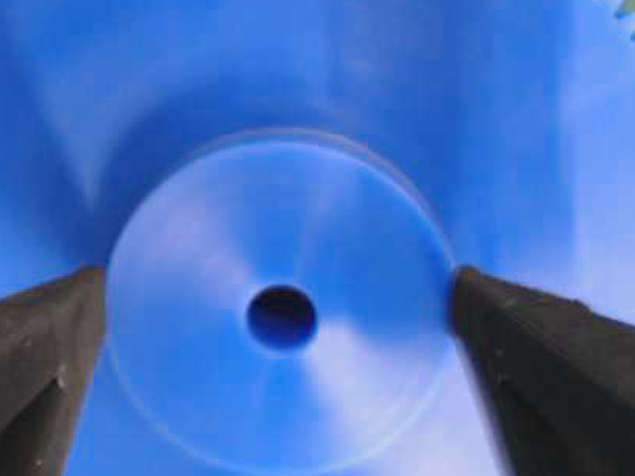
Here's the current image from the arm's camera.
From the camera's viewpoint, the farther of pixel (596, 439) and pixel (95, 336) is pixel (95, 336).
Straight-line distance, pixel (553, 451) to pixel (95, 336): 3 in.
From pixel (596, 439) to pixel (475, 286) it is 2 in.
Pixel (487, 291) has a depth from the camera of 6 in.
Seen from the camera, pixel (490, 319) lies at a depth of 6 in.
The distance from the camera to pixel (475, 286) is 6 in.
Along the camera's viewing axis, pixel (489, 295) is 6 in out.
